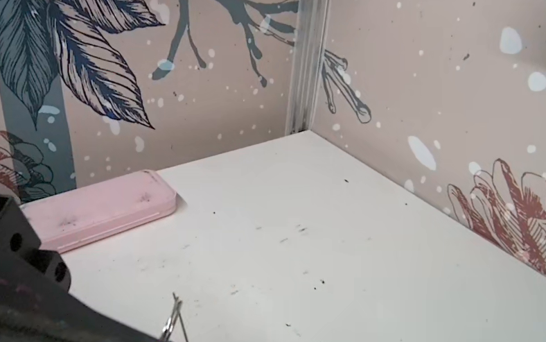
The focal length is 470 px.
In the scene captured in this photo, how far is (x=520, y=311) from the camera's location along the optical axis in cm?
56.7

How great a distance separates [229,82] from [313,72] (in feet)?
0.58

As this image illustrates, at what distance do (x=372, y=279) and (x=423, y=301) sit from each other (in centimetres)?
6.2

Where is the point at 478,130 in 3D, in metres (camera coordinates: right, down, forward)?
(0.296, -0.056, 0.703)

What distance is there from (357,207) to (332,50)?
1.052ft

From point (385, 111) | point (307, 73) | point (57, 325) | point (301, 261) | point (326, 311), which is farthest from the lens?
point (307, 73)

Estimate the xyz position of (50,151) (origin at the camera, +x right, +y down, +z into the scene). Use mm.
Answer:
(-344, -28, 699)

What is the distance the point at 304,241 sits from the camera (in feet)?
2.08

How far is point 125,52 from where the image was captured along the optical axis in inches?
28.01

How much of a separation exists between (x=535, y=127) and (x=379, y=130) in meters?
0.26

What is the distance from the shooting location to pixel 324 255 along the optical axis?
0.61 meters

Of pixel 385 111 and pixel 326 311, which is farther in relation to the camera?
pixel 385 111

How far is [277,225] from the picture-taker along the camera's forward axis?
0.66 metres

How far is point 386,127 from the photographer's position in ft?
2.72

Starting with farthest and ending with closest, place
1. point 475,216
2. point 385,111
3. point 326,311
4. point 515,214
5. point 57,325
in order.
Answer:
point 385,111
point 475,216
point 515,214
point 326,311
point 57,325

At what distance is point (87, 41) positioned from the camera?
0.67 metres

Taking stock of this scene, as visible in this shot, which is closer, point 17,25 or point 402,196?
point 17,25

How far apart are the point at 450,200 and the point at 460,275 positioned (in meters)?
0.17

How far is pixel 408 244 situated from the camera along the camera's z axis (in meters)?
0.65

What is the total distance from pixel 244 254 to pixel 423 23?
1.421ft

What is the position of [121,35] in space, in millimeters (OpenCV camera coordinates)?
(-232, -193, 699)

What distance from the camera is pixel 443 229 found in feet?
2.26
